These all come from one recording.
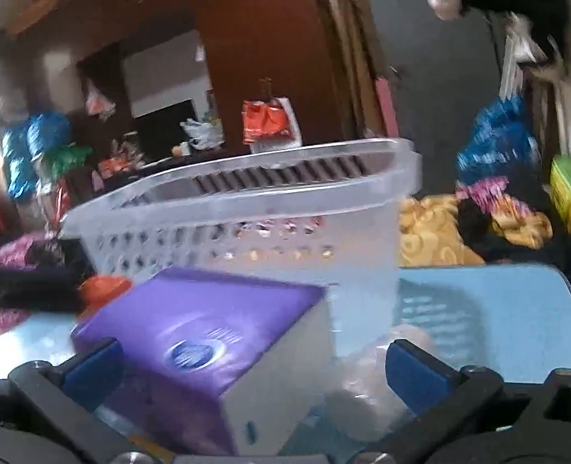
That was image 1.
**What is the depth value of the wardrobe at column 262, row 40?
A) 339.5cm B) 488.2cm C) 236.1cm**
C) 236.1cm

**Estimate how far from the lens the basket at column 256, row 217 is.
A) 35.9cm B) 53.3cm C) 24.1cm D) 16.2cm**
C) 24.1cm

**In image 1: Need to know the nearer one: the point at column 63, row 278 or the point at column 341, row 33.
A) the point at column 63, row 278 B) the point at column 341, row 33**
A) the point at column 63, row 278

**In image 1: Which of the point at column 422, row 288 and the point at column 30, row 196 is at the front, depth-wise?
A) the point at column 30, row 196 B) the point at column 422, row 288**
B) the point at column 422, row 288

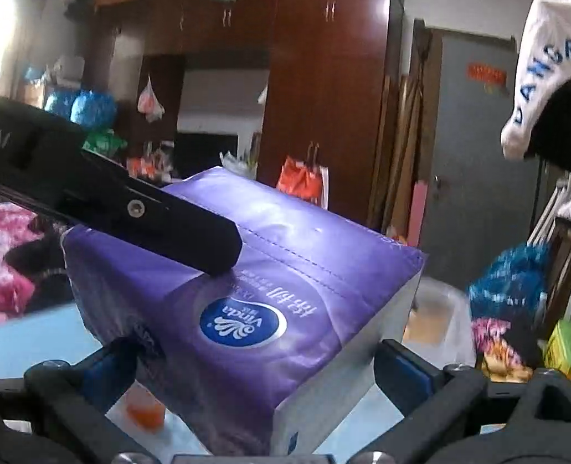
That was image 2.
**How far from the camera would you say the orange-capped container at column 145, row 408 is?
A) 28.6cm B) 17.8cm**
A) 28.6cm

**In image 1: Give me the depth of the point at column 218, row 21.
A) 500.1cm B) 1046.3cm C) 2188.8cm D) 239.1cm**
D) 239.1cm

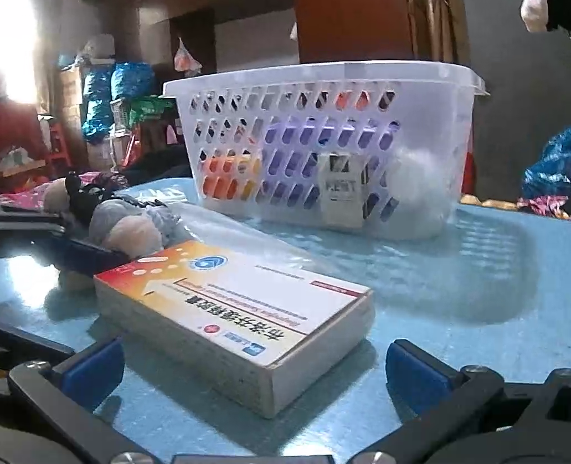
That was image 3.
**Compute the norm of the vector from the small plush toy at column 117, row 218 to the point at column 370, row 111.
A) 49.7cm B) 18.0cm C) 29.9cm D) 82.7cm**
B) 18.0cm

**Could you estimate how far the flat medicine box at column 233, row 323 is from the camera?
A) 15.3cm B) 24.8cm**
A) 15.3cm

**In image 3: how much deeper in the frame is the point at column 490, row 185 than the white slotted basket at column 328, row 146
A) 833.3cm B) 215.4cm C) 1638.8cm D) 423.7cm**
B) 215.4cm

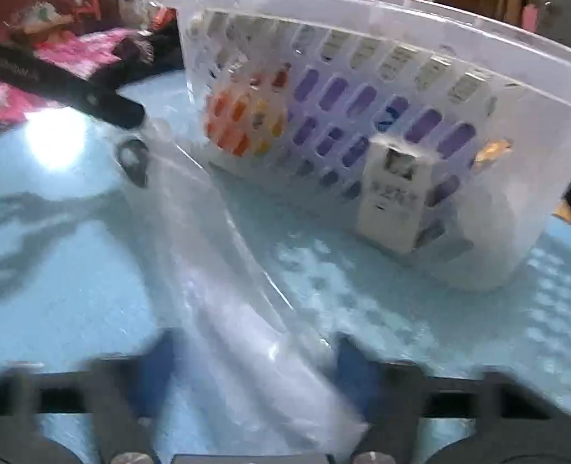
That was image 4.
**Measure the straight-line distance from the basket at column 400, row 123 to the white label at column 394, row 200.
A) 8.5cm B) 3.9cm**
B) 3.9cm

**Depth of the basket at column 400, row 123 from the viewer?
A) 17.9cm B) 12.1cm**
A) 17.9cm

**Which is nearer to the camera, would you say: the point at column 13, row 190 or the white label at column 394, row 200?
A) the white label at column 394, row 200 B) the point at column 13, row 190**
A) the white label at column 394, row 200

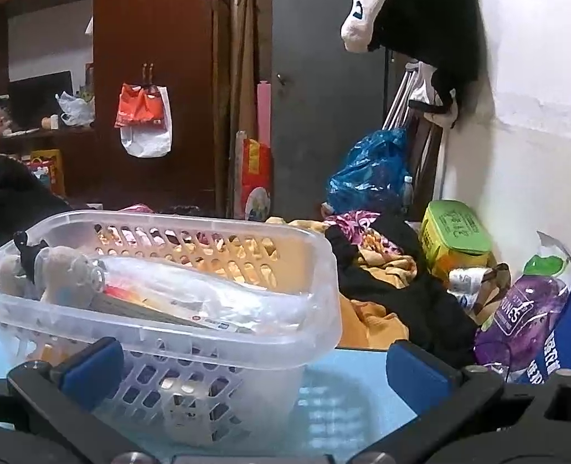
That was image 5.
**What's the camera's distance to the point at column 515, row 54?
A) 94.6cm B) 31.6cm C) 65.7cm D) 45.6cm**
A) 94.6cm

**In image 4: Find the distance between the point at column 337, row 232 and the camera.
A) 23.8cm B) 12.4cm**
A) 23.8cm

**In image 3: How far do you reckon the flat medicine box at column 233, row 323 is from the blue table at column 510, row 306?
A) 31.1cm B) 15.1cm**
B) 15.1cm

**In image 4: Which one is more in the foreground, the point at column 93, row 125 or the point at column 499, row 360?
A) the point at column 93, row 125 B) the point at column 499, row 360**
B) the point at column 499, row 360

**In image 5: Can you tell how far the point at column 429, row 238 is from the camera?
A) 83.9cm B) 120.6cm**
B) 120.6cm

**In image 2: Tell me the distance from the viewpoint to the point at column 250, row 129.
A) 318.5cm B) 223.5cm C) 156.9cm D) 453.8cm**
A) 318.5cm

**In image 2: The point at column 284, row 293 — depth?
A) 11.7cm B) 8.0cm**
A) 11.7cm

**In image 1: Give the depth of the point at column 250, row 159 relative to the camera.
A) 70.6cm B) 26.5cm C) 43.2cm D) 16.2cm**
C) 43.2cm

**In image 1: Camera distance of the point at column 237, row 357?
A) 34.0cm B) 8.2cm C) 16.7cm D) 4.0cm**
C) 16.7cm

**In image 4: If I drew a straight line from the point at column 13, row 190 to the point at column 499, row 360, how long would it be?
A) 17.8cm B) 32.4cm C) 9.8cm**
B) 32.4cm

